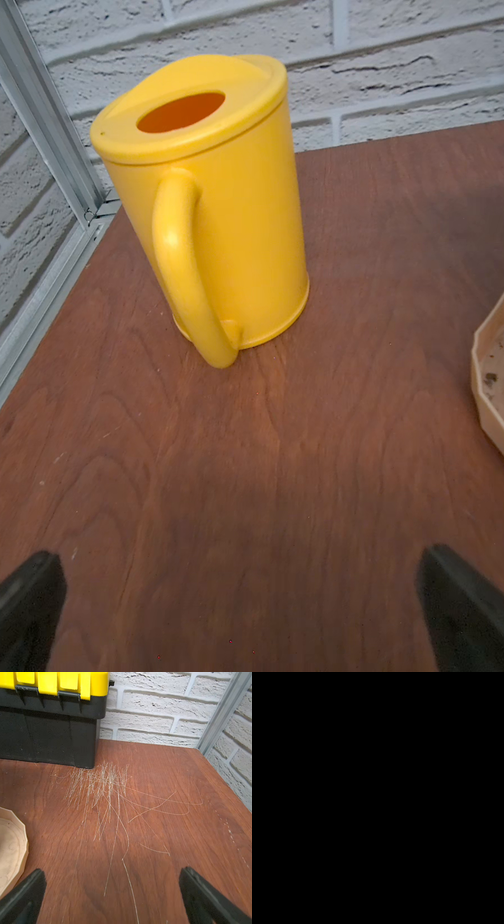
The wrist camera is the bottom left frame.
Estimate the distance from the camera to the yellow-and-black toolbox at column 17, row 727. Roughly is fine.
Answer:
Around 256 millimeters
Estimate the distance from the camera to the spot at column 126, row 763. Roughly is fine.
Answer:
Around 378 millimeters
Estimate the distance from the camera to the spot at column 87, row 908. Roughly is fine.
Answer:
Around 165 millimeters
